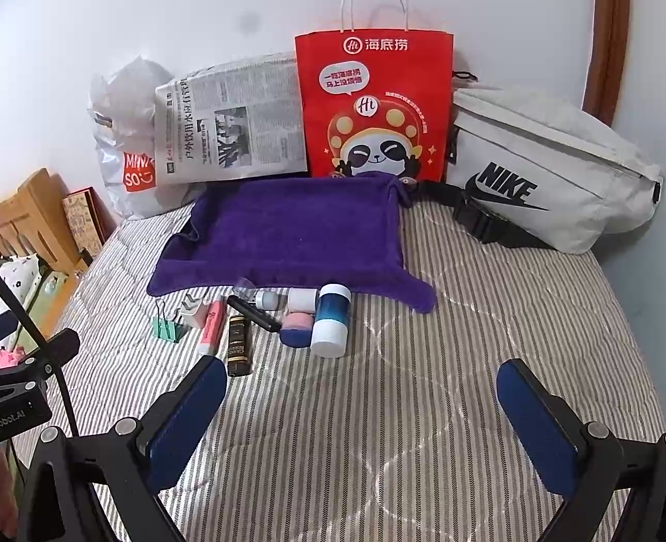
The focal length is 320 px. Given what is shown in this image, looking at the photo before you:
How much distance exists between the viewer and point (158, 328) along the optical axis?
0.360 metres

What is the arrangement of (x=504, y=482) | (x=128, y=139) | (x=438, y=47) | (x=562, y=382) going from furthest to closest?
(x=128, y=139) > (x=438, y=47) > (x=562, y=382) > (x=504, y=482)

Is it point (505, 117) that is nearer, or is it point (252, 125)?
point (505, 117)

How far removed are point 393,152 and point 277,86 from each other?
0.215 m

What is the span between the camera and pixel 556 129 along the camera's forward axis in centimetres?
31.1

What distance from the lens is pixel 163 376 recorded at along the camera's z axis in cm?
32.4

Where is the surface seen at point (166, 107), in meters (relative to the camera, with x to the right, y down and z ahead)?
(-0.302, -0.285, 0.452)

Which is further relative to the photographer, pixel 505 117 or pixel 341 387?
pixel 505 117

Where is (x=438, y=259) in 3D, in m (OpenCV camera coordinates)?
(0.140, -0.015, 0.407)

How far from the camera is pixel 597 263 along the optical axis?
362 millimetres

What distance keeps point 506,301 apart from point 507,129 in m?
0.241

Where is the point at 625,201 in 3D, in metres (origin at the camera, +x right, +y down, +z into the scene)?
(0.372, -0.089, 0.269)

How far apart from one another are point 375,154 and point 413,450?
0.421 meters

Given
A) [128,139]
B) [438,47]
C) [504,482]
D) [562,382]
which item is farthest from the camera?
[128,139]

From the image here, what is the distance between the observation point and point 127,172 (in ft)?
1.583

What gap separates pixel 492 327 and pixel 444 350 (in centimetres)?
6.6

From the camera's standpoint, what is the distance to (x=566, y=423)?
59 millimetres

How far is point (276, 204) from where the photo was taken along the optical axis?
0.527 meters

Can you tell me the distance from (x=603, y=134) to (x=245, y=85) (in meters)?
0.526

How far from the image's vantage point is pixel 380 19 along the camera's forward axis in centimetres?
39.7

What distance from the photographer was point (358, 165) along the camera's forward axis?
49.9 centimetres

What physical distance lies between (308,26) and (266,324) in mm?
478
